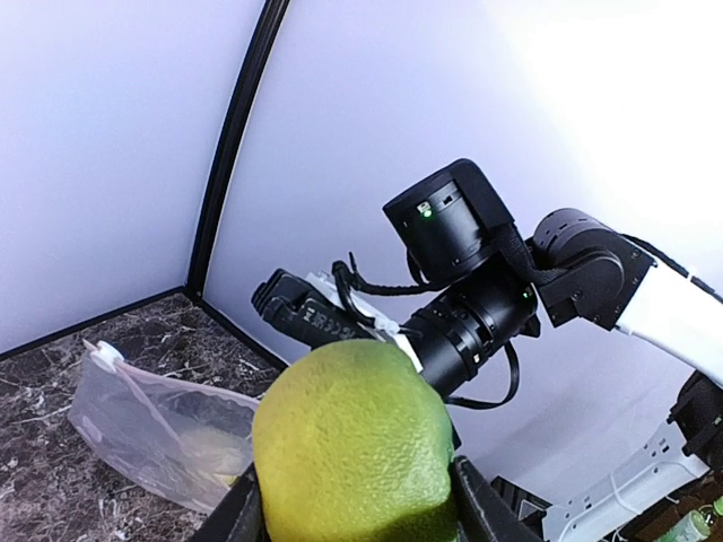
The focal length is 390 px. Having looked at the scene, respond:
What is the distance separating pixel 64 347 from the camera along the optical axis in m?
0.49

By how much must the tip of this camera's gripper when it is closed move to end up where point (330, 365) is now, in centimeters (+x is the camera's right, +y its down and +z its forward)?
(-0.8, -3.1, 0.3)

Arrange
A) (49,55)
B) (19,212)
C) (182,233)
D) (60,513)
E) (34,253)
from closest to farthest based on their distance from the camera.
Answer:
1. (60,513)
2. (49,55)
3. (19,212)
4. (34,253)
5. (182,233)

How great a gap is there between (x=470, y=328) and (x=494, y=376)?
0.39 metres

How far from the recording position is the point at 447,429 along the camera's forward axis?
0.291 ft

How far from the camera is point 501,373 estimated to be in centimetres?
56.4

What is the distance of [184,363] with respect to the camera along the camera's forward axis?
58.4 cm

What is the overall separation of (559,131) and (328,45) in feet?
1.26

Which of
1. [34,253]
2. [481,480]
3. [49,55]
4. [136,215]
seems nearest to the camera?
[481,480]

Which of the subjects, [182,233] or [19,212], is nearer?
[19,212]

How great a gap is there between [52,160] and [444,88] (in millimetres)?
557

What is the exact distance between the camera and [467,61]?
0.47m

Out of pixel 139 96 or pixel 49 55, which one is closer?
pixel 49 55

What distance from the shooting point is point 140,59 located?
440mm

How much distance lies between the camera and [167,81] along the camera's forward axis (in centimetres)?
50.4

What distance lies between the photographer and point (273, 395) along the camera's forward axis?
0.09 metres

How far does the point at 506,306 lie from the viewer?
23.8 centimetres

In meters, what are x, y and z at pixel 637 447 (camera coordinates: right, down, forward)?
(0.474, 0.291, 0.475)

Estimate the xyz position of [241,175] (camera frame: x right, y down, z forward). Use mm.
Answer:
(-210, -183, 700)

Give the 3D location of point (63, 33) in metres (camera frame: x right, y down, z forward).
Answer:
(-0.353, -0.293, 0.319)

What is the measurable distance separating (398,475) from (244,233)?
0.70m

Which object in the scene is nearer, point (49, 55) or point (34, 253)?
point (49, 55)

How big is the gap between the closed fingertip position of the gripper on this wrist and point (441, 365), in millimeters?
144

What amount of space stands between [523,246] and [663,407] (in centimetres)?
49.8

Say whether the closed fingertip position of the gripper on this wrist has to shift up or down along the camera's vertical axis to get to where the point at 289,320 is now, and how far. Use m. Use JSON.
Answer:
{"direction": "up", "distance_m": 0.032}

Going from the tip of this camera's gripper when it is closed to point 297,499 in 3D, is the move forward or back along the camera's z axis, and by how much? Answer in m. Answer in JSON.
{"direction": "back", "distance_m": 0.019}

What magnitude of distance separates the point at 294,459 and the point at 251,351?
2.060ft
